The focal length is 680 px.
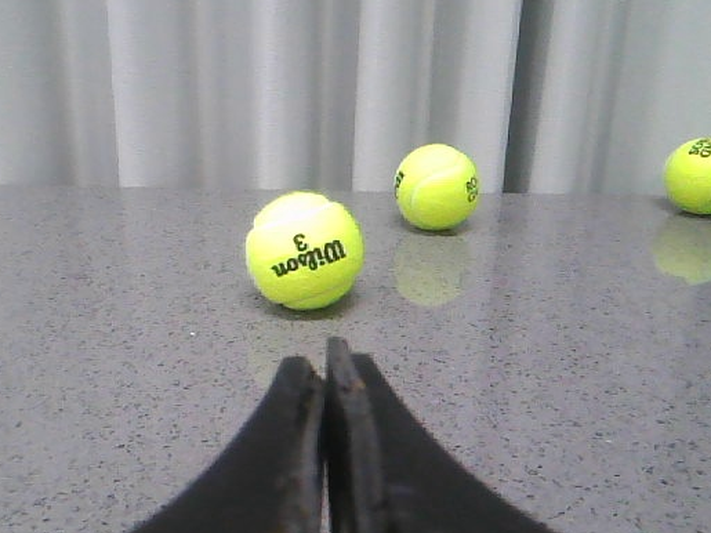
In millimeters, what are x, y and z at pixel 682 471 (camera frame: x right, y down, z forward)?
(125, 78, 271)

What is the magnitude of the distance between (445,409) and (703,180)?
1.307 feet

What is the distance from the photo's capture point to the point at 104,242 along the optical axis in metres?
0.499

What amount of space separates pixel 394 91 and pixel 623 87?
0.228 m

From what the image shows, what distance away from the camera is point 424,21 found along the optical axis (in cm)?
63.2

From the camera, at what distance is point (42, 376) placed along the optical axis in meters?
0.320

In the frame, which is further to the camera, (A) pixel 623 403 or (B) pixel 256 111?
(B) pixel 256 111

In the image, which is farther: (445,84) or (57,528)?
(445,84)

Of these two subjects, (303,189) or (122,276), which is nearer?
(122,276)

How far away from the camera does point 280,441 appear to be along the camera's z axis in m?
0.089

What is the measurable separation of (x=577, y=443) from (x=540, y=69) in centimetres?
45.8

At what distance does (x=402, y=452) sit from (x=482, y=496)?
0.042ft

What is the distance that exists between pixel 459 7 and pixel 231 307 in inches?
15.29

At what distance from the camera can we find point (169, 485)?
25.0 cm

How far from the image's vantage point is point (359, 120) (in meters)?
0.654

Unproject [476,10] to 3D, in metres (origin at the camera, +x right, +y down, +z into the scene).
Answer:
(0.111, -0.235, 0.624)

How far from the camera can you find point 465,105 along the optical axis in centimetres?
65.7

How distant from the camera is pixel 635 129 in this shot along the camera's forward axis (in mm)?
687

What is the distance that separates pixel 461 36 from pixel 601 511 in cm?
49.3

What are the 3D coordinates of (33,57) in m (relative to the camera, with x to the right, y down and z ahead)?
(-0.303, -0.197, 0.623)

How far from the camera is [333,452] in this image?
111 millimetres

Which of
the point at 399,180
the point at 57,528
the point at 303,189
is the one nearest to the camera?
the point at 57,528

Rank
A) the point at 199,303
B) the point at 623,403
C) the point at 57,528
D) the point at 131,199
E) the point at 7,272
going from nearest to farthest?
the point at 57,528 → the point at 623,403 → the point at 199,303 → the point at 7,272 → the point at 131,199
